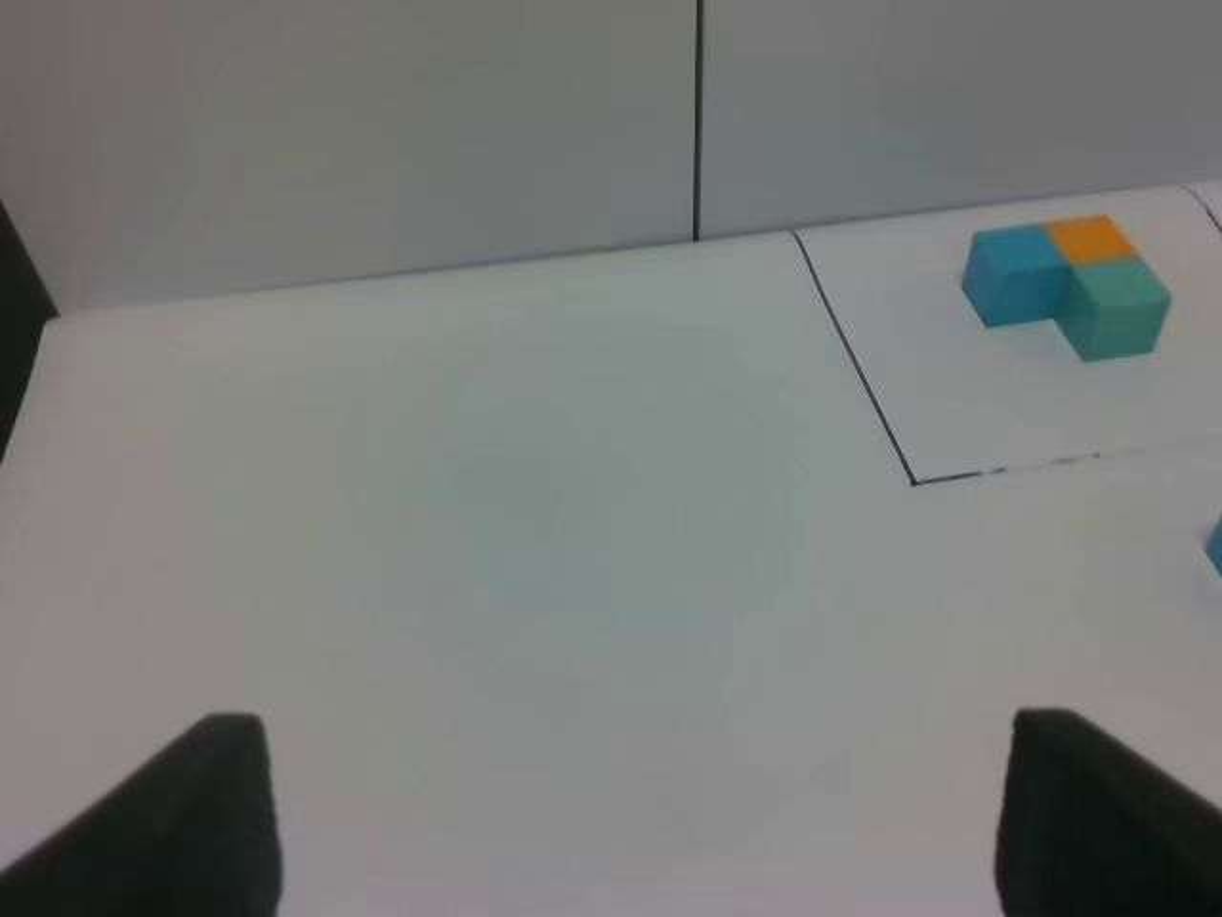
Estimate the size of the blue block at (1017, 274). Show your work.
True size ≈ 5.9 cm
Edges: (962, 282), (1068, 268)
Apparent size = √((1068 − 962)² + (282 − 268)²) = 107 px
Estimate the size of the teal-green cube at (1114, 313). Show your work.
True size ≈ 5.2 cm
Edges: (1106, 259), (1121, 356)
Apparent size = √((1121 − 1106)² + (356 − 259)²) = 98 px
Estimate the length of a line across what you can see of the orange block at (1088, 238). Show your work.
True size ≈ 3.8 cm
Edges: (1054, 243), (1122, 235)
Apparent size = √((1122 − 1054)² + (243 − 235)²) = 68 px
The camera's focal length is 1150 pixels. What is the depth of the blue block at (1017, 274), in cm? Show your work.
Distance from the camera = focal length × true size / apparent size = 1150 × 5.9 / 107 = 63.4 cm
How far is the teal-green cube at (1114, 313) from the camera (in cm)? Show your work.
Distance from the camera = focal length × true size / apparent size = 1150 × 5.2 / 98 = 61.0 cm
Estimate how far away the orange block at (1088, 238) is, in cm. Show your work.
Distance from the camera = focal length × true size / apparent size = 1150 × 3.8 / 68 = 64.3 cm
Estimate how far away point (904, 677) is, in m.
0.493
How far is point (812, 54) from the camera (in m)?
0.638
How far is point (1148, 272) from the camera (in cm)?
61.9
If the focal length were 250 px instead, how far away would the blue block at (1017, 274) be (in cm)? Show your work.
Distance from the camera = focal length × true size / apparent size = 250 × 5.9 / 107 = 13.8 cm
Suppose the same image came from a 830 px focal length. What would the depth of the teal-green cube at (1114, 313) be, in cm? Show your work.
Distance from the camera = focal length × true size / apparent size = 830 × 5.2 / 98 = 44.0 cm
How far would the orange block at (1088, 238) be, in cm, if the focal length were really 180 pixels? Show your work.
Distance from the camera = focal length × true size / apparent size = 180 × 3.8 / 68 = 10.1 cm
